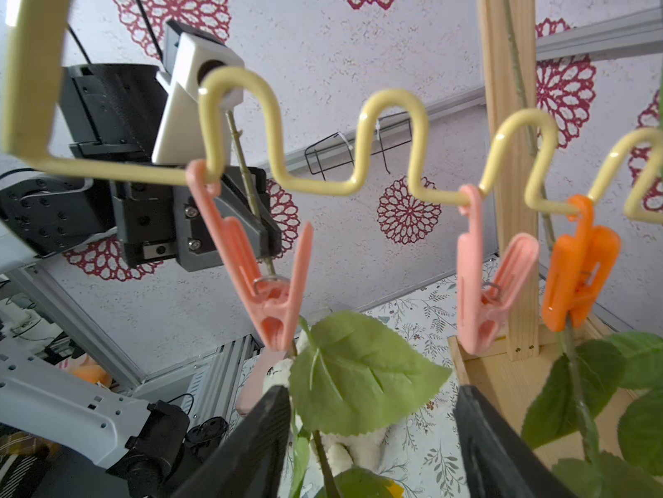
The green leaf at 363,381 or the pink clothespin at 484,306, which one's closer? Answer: The pink clothespin.
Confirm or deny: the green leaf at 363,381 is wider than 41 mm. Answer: Yes.
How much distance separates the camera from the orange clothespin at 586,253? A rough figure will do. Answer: 122 mm.
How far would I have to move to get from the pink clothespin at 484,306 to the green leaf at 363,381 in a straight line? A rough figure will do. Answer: 76 mm.
